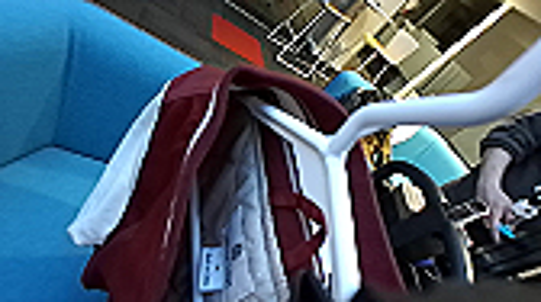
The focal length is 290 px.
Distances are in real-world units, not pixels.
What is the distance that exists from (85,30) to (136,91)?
0.488 ft

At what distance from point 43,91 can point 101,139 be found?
0.163 meters

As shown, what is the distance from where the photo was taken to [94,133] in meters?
0.699

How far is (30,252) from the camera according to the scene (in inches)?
21.14

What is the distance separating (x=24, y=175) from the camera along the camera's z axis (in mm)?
617

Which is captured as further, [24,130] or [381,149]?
[381,149]

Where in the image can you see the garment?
(243,194)

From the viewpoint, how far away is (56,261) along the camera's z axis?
1.809 feet

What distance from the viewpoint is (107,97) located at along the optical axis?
653mm

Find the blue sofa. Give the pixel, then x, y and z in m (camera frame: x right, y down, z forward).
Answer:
[56,120], at (-0.487, -0.090, 0.665)

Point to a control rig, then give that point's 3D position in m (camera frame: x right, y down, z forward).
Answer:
(420, 232), at (0.330, 0.159, 0.618)

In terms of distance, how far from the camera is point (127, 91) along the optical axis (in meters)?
0.651

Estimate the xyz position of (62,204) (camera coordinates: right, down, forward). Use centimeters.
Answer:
(-44.4, 9.8, 62.5)

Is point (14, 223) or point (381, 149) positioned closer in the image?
point (14, 223)

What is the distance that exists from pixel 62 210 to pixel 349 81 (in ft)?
4.886

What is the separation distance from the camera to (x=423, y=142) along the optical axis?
6.395ft

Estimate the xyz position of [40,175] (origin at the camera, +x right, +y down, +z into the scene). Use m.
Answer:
(-0.502, 0.036, 0.636)

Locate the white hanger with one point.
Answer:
(339,162)

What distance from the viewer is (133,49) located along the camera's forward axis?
2.044 ft

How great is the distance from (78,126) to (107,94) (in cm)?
11.7
